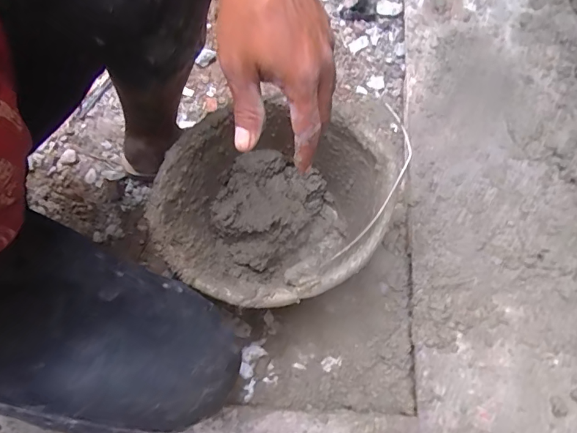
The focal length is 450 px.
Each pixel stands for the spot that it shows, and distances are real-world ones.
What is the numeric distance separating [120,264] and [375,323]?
39.6 centimetres

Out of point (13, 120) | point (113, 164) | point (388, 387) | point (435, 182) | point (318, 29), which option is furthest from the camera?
point (113, 164)

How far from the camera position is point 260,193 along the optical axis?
683 mm

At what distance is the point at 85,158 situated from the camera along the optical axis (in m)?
0.852

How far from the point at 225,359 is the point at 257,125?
26.7cm

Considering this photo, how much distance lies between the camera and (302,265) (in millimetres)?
510

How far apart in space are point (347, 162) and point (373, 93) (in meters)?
0.280

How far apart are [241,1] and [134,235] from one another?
0.580 m

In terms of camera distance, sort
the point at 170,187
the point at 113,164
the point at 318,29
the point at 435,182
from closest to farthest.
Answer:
1. the point at 318,29
2. the point at 170,187
3. the point at 435,182
4. the point at 113,164

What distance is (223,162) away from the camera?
2.158ft

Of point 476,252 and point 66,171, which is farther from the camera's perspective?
point 66,171

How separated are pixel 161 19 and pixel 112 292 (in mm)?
283

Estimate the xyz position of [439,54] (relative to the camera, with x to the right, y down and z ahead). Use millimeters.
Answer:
(270, -289, 800)

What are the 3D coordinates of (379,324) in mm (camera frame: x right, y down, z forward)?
(143, 168, 697)

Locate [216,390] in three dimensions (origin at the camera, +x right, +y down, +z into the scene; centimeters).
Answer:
(-7.7, 18.6, 47.8)

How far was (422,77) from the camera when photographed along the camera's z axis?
79.1cm

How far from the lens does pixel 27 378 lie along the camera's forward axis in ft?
1.373

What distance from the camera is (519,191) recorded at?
2.355 feet

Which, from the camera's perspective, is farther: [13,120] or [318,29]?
[13,120]

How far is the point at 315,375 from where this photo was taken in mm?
677

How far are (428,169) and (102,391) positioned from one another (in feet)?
1.865

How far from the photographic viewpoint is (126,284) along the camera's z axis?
1.598ft

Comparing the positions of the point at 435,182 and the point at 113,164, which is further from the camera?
the point at 113,164
